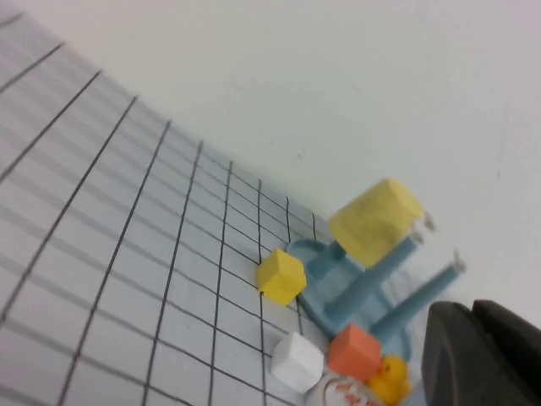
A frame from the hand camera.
**From the camera's point of view, is the surface at (111, 226) more than 61 cm away?**
No.

**From the camera's point of view, is the surface at (527, 63) more than 35 cm away?**
Yes.

**From the camera's point of view, is the surface at (348, 129) more than 130 cm away?**
No.

**From the camera's point of view, is the surface at (407, 171) more than 100 cm away?**
No.

**From the camera's point of view, is the surface at (356, 52) more than 30 cm away?**
Yes.

